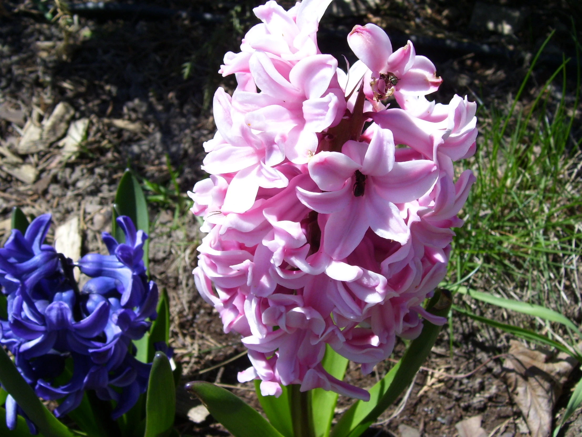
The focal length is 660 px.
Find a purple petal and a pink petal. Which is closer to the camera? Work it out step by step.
Purple petal: at (38, 231), depth ≈ 26.8 cm
Pink petal: at (407, 181), depth ≈ 20.3 cm
Comparison: 20.3 < 26.8
Closer to the camera: pink petal
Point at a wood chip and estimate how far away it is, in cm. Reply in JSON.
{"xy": [69, 241], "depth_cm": 40.4}
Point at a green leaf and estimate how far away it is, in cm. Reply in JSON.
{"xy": [131, 209], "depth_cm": 31.5}
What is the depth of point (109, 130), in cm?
46.4
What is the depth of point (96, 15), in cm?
53.5
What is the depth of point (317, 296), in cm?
22.0
